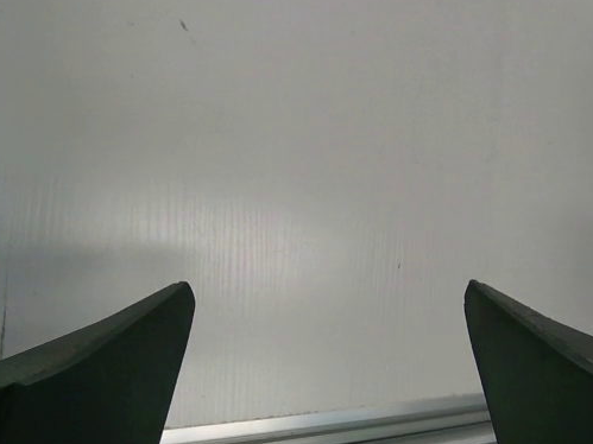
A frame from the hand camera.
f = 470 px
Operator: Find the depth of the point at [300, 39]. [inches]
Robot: About 14.2 inches.
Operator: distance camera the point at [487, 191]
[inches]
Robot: I'd say 17.3 inches.
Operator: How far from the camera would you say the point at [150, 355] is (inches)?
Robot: Its depth is about 4.5 inches.
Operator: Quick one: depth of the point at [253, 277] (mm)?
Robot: 340 millimetres from the camera.
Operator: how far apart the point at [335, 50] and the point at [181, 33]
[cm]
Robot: Approximately 12.1 centimetres.
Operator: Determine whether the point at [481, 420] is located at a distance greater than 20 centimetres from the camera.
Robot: Yes.
